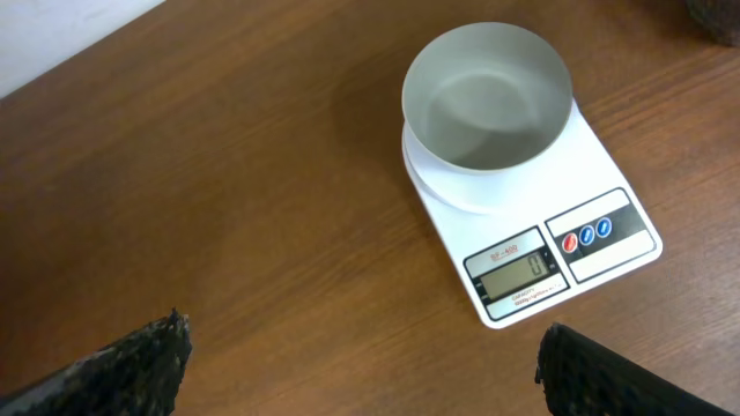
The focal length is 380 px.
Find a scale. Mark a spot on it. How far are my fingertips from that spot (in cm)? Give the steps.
Where the fingertips would meet: at (366, 341), depth ≈ 9.5 cm
Scale: at (544, 224), depth ≈ 30.5 cm
Forward = object depth - fingertip depth = 30.5 - 9.5 = 21.0 cm
Right of the fingertips ≈ 14.2 cm
Down from the fingertips ≈ -2.0 cm
Straight-line distance = sqrt(forward^2 + right^2 + down^2) = sqrt(21.0^2 + 14.2^2 + (-2.0)^2) = 25.4 cm
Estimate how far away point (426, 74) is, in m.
0.305
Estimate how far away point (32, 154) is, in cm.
45.5
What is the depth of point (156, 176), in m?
0.414
